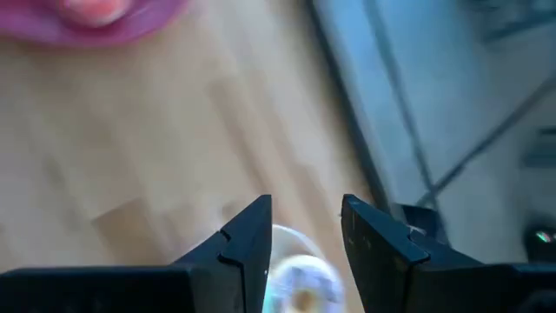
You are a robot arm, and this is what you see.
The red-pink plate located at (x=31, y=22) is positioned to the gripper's left.
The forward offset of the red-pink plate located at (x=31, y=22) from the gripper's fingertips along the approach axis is 10.8 centimeters.
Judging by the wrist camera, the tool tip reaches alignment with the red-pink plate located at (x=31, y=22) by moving up.
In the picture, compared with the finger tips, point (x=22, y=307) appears lower.
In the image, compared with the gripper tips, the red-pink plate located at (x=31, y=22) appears higher.
